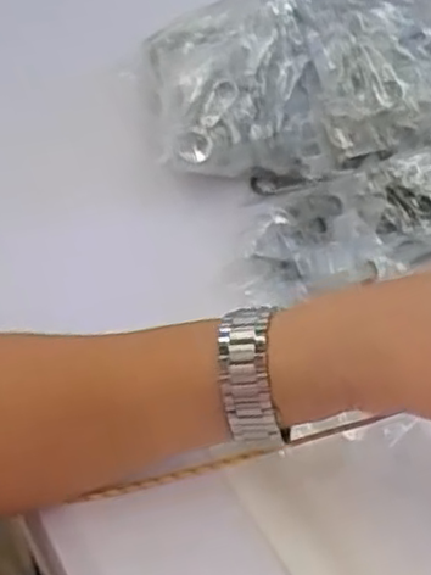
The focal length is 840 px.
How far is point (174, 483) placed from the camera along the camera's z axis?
0.409 meters

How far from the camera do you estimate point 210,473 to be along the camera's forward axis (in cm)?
41.0

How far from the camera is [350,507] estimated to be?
40.2 centimetres

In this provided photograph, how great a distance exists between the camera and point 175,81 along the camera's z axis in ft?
1.822

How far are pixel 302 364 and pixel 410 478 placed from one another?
11.2 centimetres

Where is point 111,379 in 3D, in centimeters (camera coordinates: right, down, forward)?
(-4.5, 4.0, 37.0)

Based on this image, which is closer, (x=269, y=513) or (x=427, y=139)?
(x=269, y=513)

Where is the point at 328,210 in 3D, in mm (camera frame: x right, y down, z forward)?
(70, -48, 518)

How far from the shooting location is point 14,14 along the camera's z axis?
4.783ft

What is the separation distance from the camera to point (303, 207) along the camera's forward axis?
0.511 meters

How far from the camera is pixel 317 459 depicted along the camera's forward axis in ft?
1.372

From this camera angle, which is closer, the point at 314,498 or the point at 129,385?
the point at 129,385

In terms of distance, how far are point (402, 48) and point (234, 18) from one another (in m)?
0.111

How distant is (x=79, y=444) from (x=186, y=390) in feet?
0.174

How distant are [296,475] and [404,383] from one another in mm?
104

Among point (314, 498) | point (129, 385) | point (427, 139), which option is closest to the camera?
point (129, 385)

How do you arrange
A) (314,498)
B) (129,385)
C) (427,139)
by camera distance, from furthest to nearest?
(427,139) > (314,498) > (129,385)

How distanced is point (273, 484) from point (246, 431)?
59 millimetres

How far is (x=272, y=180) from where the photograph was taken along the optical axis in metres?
0.552

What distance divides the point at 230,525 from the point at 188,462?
36mm

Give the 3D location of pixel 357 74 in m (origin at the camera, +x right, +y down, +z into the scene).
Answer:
(0.092, -0.137, 0.538)

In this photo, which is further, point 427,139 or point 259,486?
point 427,139

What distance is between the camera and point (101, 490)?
0.404 meters
